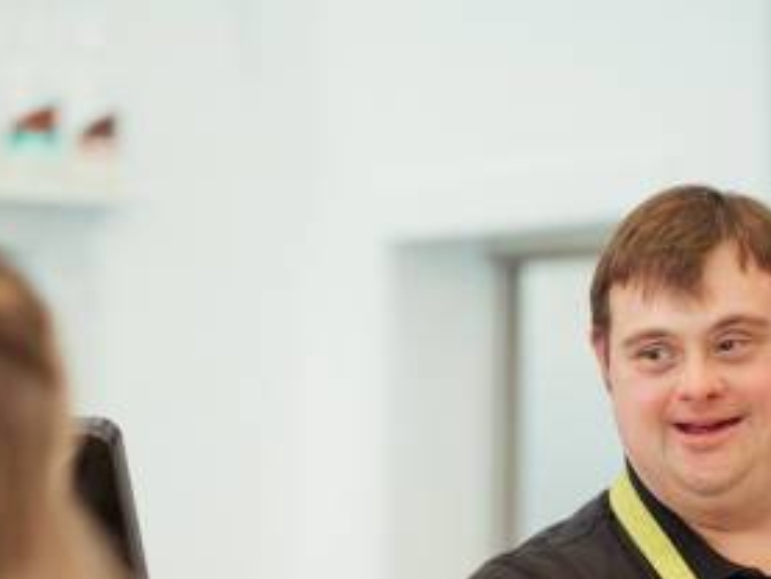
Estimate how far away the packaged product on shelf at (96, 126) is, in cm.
534.8
